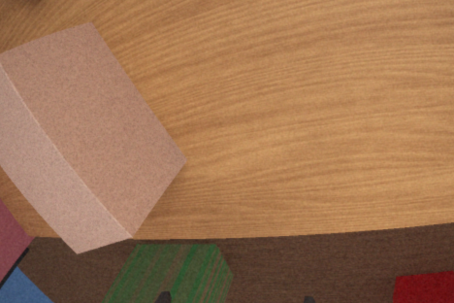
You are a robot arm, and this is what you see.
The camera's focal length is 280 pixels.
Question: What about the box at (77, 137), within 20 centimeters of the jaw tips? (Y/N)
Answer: Y

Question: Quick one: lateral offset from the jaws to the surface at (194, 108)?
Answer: 3.7 centimeters left

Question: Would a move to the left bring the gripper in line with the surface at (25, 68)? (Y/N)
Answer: Y

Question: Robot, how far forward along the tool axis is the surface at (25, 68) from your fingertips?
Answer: 4.6 centimeters

